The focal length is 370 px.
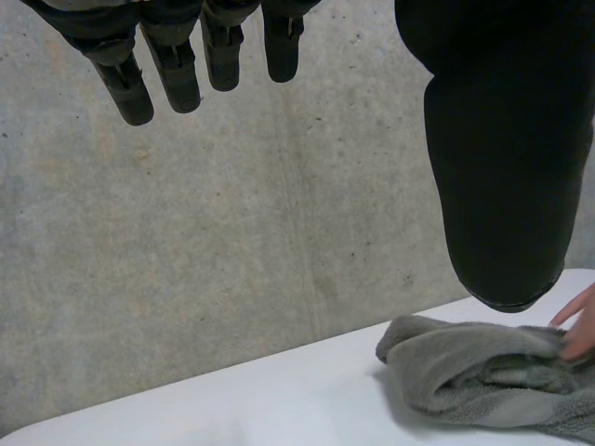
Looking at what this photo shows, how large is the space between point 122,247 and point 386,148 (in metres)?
0.531

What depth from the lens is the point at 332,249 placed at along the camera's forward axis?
28.40 inches

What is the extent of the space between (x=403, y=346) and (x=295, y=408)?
0.183m

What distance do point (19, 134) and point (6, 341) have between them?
1.104 ft

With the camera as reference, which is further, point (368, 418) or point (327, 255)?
point (327, 255)

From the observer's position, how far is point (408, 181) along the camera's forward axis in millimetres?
755

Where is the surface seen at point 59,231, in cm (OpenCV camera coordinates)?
(-39.6, 1.0, 60.0)

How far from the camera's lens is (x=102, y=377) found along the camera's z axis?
2.061 ft

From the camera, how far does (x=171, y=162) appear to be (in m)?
0.638

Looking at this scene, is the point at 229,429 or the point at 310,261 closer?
the point at 229,429

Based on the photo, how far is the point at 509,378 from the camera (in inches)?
15.94

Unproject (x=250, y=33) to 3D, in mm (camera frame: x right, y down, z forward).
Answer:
(-87, -349, 657)

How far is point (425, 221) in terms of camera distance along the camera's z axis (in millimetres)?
770

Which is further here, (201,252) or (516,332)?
(201,252)

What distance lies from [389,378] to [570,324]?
14.34 inches

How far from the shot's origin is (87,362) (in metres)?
0.621

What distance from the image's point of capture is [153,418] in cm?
54.8
